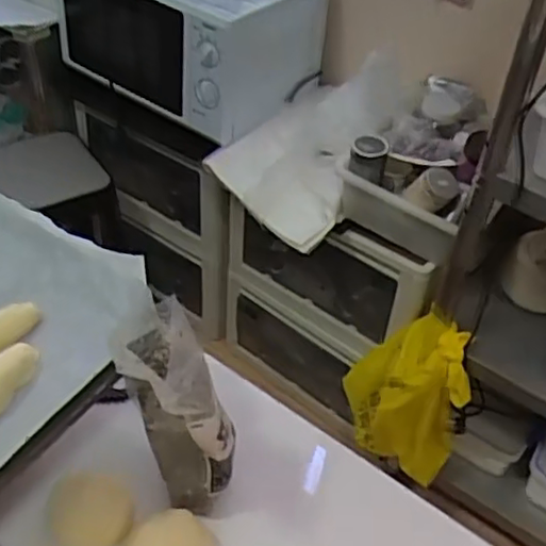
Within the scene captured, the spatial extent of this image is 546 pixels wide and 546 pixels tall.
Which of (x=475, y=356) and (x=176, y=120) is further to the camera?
(x=176, y=120)

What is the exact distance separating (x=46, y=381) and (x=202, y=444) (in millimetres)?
153

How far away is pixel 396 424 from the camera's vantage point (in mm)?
1332

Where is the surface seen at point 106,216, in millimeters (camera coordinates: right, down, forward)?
(-390, -133, 1652)

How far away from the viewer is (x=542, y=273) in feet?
4.219

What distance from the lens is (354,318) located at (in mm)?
1445

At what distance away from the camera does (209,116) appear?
141.5cm

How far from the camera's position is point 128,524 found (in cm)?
58.3

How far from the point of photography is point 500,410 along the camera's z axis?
1.459 meters

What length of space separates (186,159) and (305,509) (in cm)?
102.8

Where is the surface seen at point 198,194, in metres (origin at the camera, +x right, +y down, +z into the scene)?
(-0.168, -0.178, 1.586)

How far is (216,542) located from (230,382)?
0.168 m

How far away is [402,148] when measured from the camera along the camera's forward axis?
131.7 centimetres

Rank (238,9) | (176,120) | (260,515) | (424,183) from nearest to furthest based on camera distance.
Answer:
(260,515) → (424,183) → (238,9) → (176,120)

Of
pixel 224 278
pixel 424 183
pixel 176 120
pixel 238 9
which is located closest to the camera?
pixel 424 183

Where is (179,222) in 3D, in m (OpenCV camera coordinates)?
(-0.225, -0.121, 1.695)

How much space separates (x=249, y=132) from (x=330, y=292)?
1.217ft

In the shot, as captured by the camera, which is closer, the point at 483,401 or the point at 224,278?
the point at 483,401

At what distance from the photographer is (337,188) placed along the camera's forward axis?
1256mm

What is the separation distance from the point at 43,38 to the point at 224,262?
0.651 meters

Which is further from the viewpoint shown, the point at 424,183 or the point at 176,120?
the point at 176,120

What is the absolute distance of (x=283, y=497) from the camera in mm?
635

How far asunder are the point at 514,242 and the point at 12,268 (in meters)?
0.979
